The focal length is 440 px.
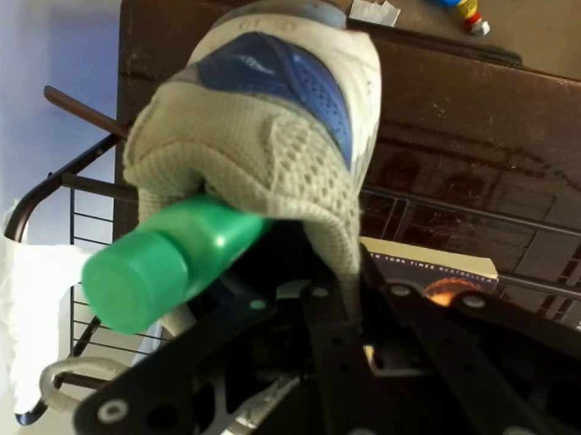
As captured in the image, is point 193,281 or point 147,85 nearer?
point 193,281

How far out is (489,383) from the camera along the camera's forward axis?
0.086 meters

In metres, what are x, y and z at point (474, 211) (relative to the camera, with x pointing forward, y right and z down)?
(0.623, 0.247, -0.009)

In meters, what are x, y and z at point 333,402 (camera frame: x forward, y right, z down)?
(0.078, 0.007, 0.032)

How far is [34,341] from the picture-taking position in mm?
422

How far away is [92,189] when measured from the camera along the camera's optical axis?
17.43 inches

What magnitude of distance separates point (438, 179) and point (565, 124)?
196 millimetres

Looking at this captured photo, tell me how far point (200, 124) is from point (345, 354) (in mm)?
68

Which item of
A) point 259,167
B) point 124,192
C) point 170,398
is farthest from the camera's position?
point 124,192

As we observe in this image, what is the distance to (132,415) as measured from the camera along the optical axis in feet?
0.266

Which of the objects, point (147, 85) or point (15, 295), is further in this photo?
point (147, 85)

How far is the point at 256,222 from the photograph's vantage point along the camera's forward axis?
128 millimetres

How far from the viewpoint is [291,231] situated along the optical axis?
5.82 inches

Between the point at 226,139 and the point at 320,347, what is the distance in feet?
0.184

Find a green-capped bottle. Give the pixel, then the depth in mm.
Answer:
(150, 265), 102 mm

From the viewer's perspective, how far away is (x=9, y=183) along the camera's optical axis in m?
0.869

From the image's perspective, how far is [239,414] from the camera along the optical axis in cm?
11.2

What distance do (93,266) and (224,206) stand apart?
0.123 ft
